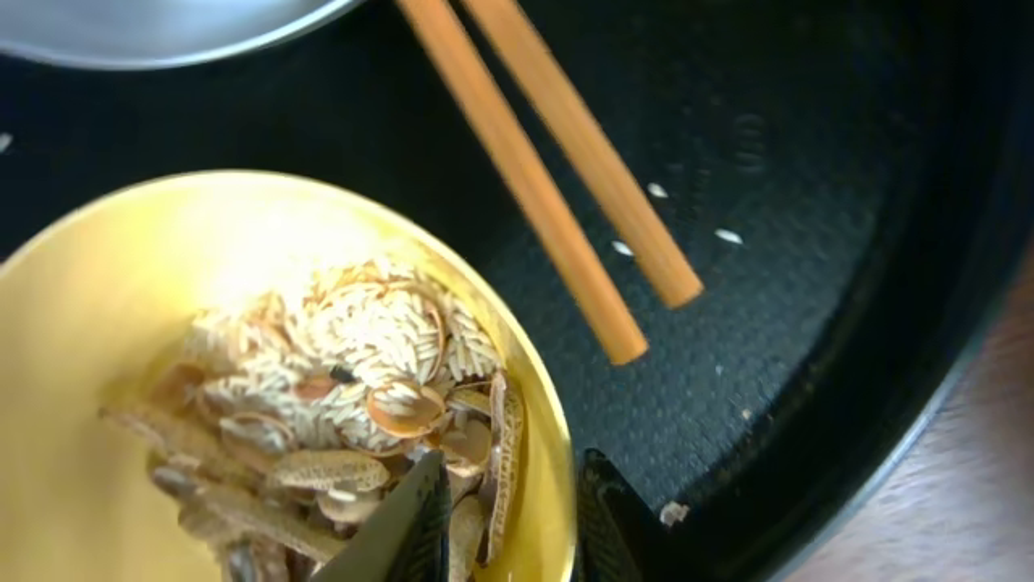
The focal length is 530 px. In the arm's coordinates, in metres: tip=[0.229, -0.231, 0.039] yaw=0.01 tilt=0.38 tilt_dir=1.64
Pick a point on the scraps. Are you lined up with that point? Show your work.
Scraps: pixel (357, 372)
Spot straight below the gripper: (515, 442)
Gap right in the picture ≈ -0.038 m
Gap up in the picture ≈ 0.012 m
Picture right, in the arm's axes = (cos(yaw), sin(yaw)) = (cos(0.01), sin(0.01)) = (1.000, 0.010)
Picture up, in the arm's axes = (-sin(yaw), cos(yaw)) = (-0.010, 1.000)
Move = gap right × picture right + gap up × picture up = -0.038 × (1.000, 0.010) + 0.012 × (-0.010, 1.000) = (-0.038, 0.012) m
Target = tip + move = (0.229, -0.231) + (-0.038, 0.012) = (0.191, -0.219) m
Distance to move = √((-0.038)² + 0.012²) = 0.040 m
Lined up (within 0.02 m)? 0.040 ≥ 0.02, so no
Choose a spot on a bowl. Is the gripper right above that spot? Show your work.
Bowl: pixel (196, 257)
Spot straight below the gripper: (515, 442)
Gap right in the picture ≈ -0.072 m
Gap up in the picture ≈ 0.039 m
Picture right, in the arm's axes = (cos(yaw), sin(yaw)) = (cos(0.01), sin(0.01)) = (1.000, 0.010)
Picture up, in the arm's axes = (-sin(yaw), cos(yaw)) = (-0.010, 1.000)
Move = gap right × picture right + gap up × picture up = -0.072 × (1.000, 0.010) + 0.039 × (-0.010, 1.000) = (-0.072, 0.038) m
Target = tip + move = (0.229, -0.231) + (-0.072, 0.038) = (0.157, -0.193) m
Distance to move = √((-0.072)² + 0.038²) = 0.081 m
Lined up (within 0.02 m)? 0.081 ≥ 0.02, so no
